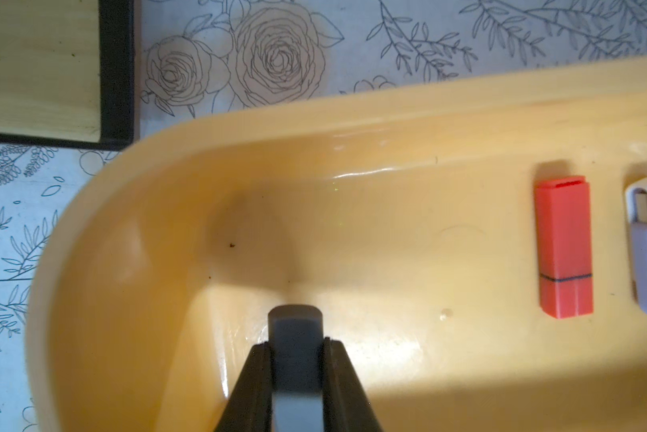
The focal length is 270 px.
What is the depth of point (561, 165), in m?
0.11
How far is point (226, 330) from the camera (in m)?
0.12
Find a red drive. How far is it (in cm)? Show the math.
Location: (563, 205)
Endpoints: (561, 179), (566, 317)
Apparent size = √((566 − 561)² + (317 − 179)²) = 138 px
Physical size ≈ 5.5 cm
Depth = focal length × physical size / apparent size = 270 × 5.5 / 138 = 10.8 cm
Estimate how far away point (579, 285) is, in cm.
11.0
